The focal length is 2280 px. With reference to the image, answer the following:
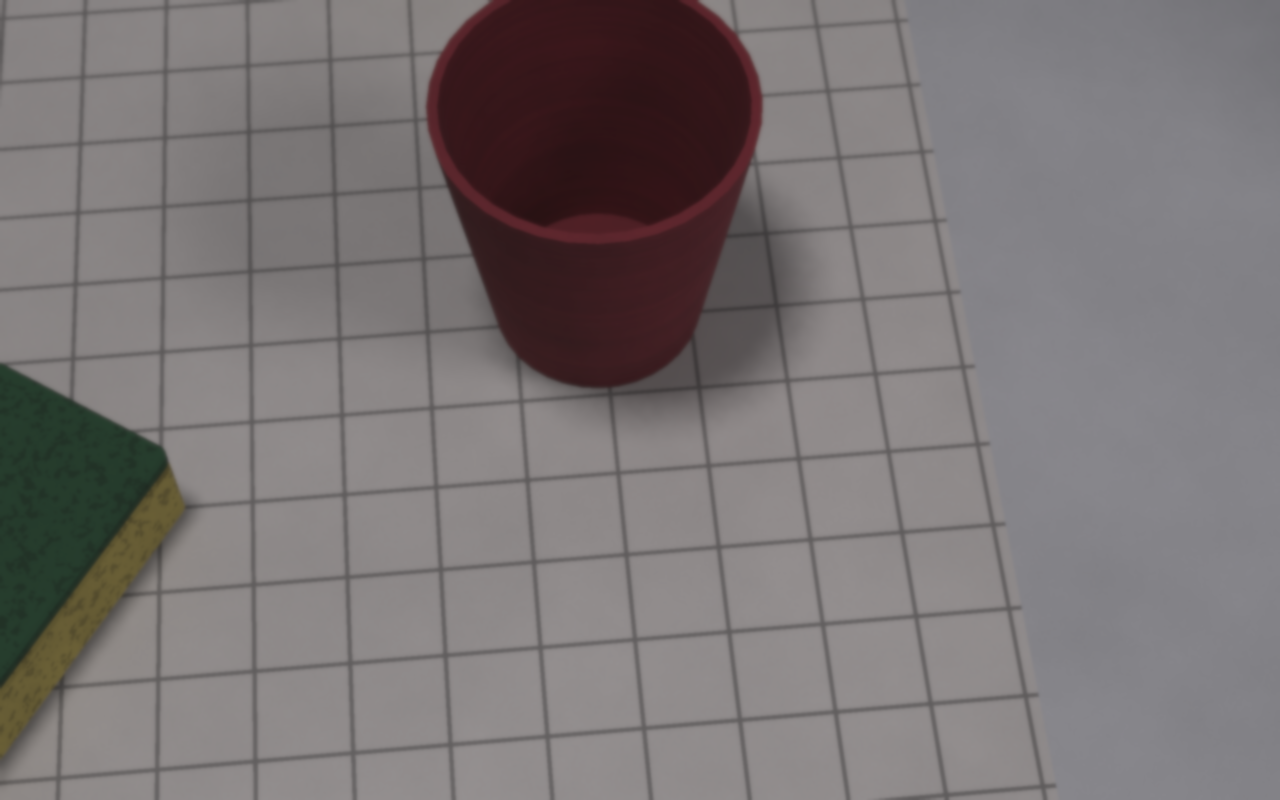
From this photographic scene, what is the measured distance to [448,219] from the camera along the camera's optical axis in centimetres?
69.6

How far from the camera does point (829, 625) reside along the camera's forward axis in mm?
630

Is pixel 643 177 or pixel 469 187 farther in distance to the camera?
pixel 643 177

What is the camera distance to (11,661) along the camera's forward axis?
0.587 meters

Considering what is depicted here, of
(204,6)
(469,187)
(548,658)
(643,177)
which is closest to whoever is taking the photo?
(469,187)

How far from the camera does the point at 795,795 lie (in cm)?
60.5

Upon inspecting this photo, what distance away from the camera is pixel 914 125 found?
2.345 feet

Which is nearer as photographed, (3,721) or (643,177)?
(3,721)

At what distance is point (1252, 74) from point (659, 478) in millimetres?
240

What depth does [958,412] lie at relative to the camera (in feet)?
2.177

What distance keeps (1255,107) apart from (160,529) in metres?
0.362

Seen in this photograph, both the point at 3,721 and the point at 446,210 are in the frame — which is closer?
the point at 3,721

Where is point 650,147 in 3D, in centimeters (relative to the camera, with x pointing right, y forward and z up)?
(0.3, 66.4, 7.4)

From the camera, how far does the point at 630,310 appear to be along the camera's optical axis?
61.8cm

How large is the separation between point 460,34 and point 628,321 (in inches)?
3.53

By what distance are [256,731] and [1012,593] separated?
0.692 feet

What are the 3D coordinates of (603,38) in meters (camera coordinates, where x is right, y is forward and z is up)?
(-0.010, 0.635, 0.101)

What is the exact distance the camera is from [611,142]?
2.191ft

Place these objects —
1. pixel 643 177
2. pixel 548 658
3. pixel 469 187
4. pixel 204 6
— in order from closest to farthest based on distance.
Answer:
pixel 469 187 < pixel 548 658 < pixel 643 177 < pixel 204 6

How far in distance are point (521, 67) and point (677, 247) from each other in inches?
3.18

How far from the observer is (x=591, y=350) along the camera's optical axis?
0.640 metres

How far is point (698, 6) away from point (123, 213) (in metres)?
0.198

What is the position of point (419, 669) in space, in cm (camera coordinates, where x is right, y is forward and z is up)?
(-6.0, 62.2, -7.4)
